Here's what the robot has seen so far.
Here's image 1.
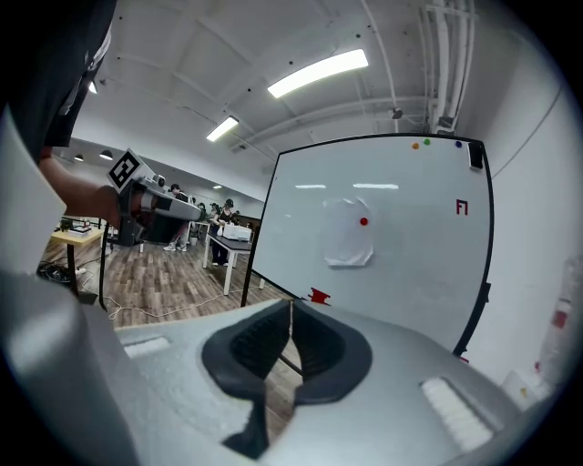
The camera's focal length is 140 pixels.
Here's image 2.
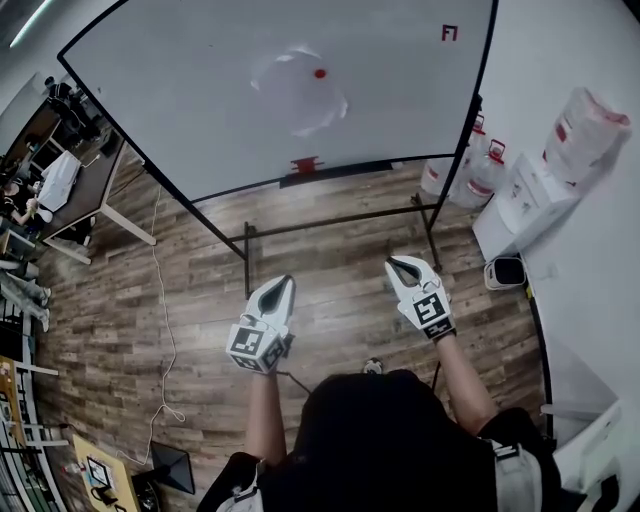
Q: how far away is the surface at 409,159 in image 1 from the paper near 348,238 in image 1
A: 44.8 centimetres
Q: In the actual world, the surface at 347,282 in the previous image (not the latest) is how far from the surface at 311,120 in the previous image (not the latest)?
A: 334.4 centimetres
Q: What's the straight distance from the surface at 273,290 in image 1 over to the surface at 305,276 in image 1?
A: 213.6 centimetres
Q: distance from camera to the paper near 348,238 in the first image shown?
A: 57.4 centimetres
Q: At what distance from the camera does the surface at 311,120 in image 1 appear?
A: 253.3 centimetres
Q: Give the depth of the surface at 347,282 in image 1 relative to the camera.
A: 54.9 centimetres
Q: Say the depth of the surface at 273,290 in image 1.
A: 256.8 centimetres
